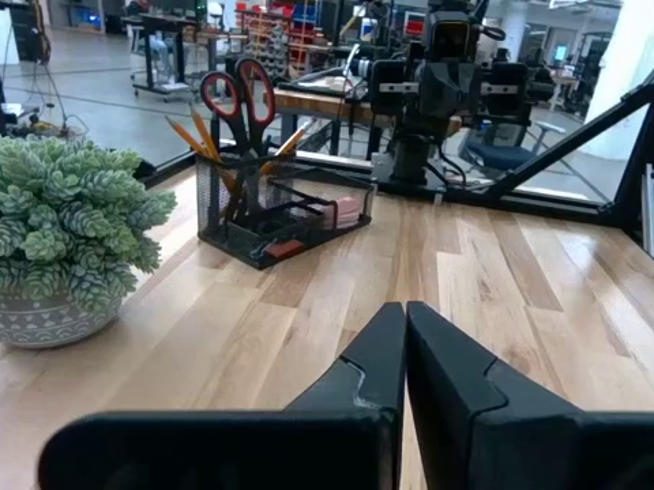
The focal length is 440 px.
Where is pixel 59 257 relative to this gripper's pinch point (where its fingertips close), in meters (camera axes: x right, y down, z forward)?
(-0.199, -0.011, 0.204)

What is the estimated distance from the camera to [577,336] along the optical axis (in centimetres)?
39.8

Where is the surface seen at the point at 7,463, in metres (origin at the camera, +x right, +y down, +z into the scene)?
(-0.172, 0.118, 0.255)

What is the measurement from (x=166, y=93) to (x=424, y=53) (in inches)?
211.45

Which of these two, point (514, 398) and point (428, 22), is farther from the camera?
point (428, 22)

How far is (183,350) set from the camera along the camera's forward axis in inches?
13.66

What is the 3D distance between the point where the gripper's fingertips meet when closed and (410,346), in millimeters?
22

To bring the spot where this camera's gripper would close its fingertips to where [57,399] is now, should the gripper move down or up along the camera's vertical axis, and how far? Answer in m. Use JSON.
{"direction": "down", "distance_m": 0.078}

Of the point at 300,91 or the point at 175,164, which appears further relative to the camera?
the point at 300,91

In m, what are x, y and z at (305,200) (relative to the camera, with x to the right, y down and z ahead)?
(-0.025, -0.055, 0.553)

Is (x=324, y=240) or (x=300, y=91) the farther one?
(x=300, y=91)

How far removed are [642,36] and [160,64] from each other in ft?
16.582

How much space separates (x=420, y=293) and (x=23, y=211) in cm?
33.5

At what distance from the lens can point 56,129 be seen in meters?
3.722

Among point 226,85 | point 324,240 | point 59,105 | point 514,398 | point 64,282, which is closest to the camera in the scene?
point 514,398

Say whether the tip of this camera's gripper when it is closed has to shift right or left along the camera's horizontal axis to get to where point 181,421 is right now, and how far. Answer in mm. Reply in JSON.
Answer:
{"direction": "left", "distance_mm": 33}

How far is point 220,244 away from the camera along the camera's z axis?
501 mm

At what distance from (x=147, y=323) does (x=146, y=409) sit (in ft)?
0.311

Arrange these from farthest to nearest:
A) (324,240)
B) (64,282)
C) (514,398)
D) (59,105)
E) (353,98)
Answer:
(59,105), (353,98), (324,240), (64,282), (514,398)

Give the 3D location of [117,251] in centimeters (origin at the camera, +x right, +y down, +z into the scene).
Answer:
(-14.3, 0.4, 31.9)

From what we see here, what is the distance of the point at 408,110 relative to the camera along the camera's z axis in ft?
2.051

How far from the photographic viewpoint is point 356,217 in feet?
1.920

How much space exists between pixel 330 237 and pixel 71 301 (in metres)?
0.292

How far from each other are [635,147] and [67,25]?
615.4cm

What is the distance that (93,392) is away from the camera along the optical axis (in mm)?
304

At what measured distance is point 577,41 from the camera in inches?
159.40

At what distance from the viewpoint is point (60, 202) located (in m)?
0.314
